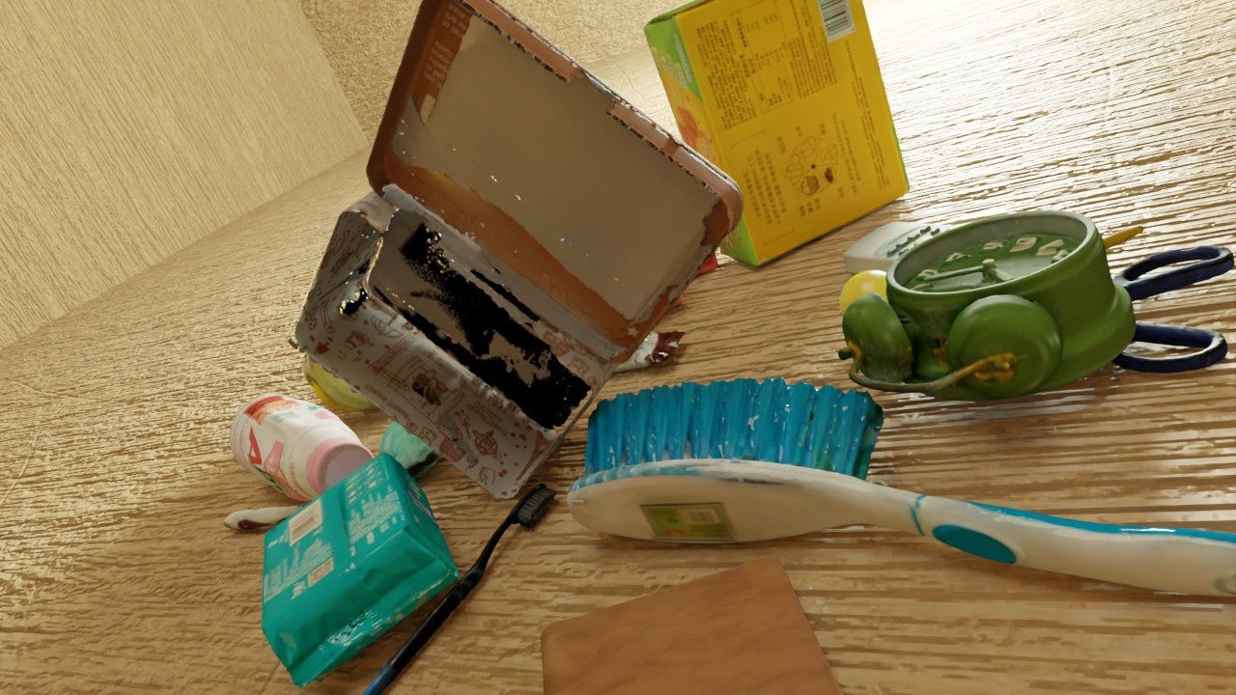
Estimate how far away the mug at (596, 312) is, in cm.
71.6
